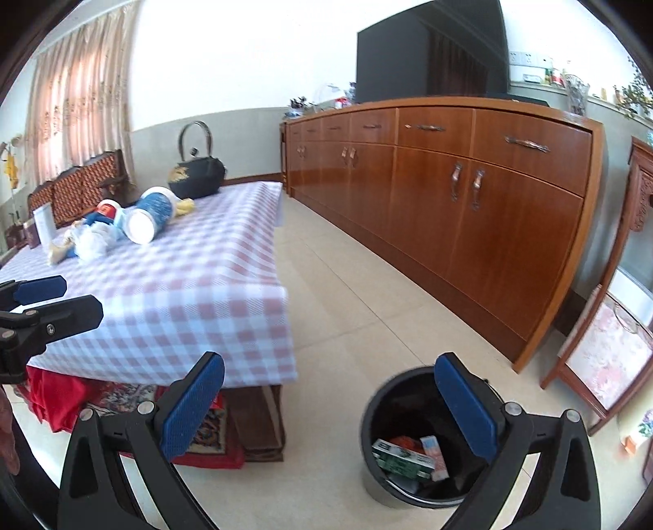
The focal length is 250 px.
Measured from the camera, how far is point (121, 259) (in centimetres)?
24.5

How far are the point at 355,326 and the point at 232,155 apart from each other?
2.44 m

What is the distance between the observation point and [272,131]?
7.754ft

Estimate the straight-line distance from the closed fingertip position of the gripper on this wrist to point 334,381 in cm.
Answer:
55.4

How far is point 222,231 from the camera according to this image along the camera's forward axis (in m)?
0.30

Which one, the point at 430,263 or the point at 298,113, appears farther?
the point at 298,113

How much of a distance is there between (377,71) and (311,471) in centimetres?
189.5

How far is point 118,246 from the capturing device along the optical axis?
28.6 cm

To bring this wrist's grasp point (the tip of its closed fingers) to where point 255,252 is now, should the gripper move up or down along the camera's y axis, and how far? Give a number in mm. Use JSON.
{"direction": "up", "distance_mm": 69}

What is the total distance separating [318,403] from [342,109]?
1392 millimetres

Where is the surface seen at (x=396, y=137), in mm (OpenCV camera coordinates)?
(275, -594, 887)

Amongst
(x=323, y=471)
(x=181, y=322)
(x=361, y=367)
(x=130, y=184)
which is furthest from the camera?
(x=130, y=184)

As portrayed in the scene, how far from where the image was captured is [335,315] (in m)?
0.87

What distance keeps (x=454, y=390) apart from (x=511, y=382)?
757 millimetres

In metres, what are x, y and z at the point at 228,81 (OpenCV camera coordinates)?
(-1.078, -2.130, 1.870)

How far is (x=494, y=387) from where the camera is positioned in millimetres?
570

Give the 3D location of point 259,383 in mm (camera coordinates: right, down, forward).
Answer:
(-81, 119, 266)

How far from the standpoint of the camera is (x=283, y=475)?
15.87 inches

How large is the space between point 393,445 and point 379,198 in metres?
1.00

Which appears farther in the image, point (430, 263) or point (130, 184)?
point (130, 184)

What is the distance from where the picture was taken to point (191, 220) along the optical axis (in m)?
0.35

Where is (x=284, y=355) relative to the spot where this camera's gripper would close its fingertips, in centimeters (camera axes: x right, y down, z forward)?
(-4.5, 3.7, 10.6)

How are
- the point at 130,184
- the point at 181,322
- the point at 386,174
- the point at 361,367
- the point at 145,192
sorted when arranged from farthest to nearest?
the point at 130,184
the point at 386,174
the point at 361,367
the point at 145,192
the point at 181,322

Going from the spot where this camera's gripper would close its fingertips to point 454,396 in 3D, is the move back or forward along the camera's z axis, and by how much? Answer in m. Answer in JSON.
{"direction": "back", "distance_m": 0.046}

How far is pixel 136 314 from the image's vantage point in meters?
0.18

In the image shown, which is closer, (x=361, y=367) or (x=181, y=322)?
(x=181, y=322)

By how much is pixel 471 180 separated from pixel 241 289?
754 mm
